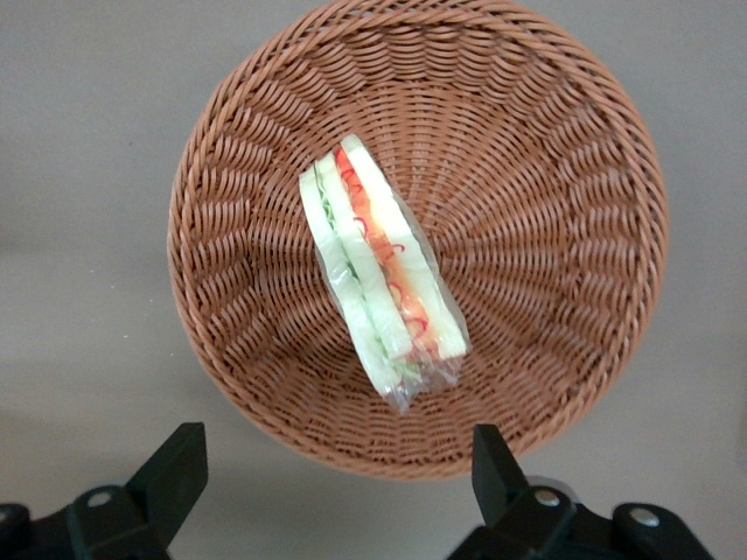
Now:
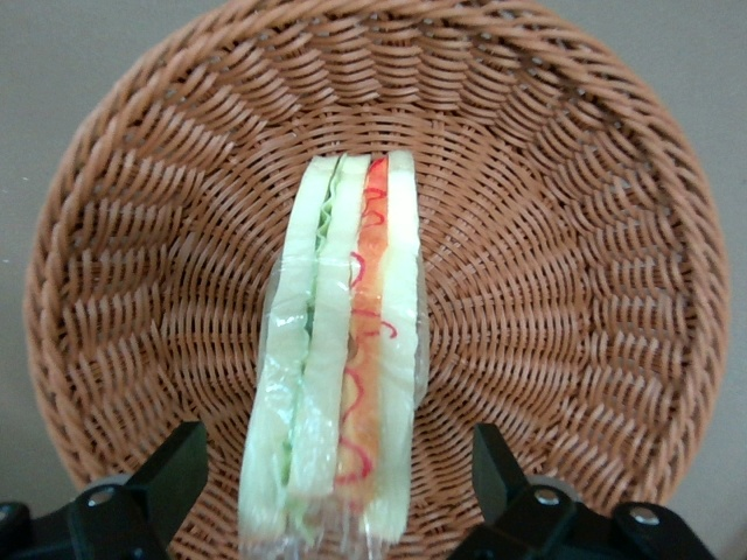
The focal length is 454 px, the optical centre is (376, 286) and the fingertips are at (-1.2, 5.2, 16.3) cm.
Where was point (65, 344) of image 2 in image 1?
[217, 342]
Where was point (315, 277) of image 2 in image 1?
[341, 245]
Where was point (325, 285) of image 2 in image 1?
[349, 246]
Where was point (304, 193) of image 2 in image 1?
[305, 200]
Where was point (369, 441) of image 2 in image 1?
[419, 312]
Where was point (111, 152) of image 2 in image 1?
[192, 210]
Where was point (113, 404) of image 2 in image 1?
[255, 373]
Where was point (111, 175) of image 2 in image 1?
[198, 225]
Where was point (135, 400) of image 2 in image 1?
[267, 367]
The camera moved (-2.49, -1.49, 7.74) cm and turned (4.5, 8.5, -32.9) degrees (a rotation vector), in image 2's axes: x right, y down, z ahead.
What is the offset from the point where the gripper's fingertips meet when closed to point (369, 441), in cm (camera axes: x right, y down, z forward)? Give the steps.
Match in image 1: (419, 312)
Lens distortion: small
With the camera's turn undone = (419, 312) rotated by (-4.5, -8.5, 32.9) degrees = (324, 347)
Parallax in y = 347 - 441 = -94 px
Pixels from centre = 347 - 286 = 61 px
Depth = (focal length * move down - pixels from centre * move ahead) / parallax = (454 * (-1.49) - 61 * 7.74) / (-94) = (-676.46 - 472.14) / (-94) = -1148.6 / (-94) = 12.2 cm
Right of the camera = (x - centre x) * depth / focal length = (369 - 376) * 12.2 / 454 = -0.2 cm
Down from the camera = (y - centre y) * depth / focal length = (441 - 286) * 12.2 / 454 = 4.2 cm
Offset = (right, down, depth) - fingertips = (-0.2, 4.2, 12.2) - (-1.2, 5.2, 16.3) = (1.0, -1.0, -4.1) cm
Is that point where the fingertips would close? maybe
